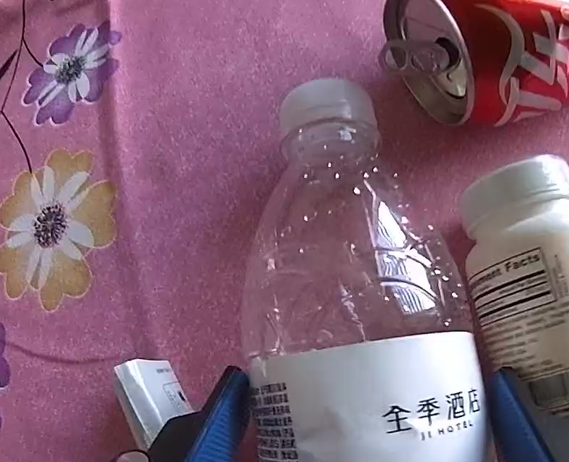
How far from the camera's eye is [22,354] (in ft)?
0.531

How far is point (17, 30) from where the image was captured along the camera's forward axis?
21.7cm

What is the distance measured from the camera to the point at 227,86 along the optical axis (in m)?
0.182

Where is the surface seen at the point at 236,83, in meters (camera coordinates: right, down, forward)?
(-0.022, -0.062, 0.182)

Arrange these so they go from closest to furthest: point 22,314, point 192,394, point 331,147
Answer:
point 331,147, point 192,394, point 22,314

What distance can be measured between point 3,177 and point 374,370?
0.199m

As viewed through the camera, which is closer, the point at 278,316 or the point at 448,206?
the point at 278,316

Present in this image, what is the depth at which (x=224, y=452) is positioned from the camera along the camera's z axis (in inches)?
3.74

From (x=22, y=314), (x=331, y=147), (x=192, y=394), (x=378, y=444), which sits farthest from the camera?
(x=22, y=314)

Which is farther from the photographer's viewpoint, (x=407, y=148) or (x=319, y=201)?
(x=407, y=148)

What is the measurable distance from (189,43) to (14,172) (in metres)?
0.104

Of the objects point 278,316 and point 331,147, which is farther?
point 331,147

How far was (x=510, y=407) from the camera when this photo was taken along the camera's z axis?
0.085 m

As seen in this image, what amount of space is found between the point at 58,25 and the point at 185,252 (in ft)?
0.554

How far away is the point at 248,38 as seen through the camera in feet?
0.622

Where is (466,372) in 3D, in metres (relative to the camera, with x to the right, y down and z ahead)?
(0.041, 0.032, 0.093)

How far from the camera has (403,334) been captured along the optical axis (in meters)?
0.095

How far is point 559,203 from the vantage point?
101 mm

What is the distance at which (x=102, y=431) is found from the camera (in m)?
0.147

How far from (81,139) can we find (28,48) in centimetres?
9.2

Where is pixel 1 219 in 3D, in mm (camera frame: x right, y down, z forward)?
(-137, -8, 184)

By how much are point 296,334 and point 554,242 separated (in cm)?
6.8
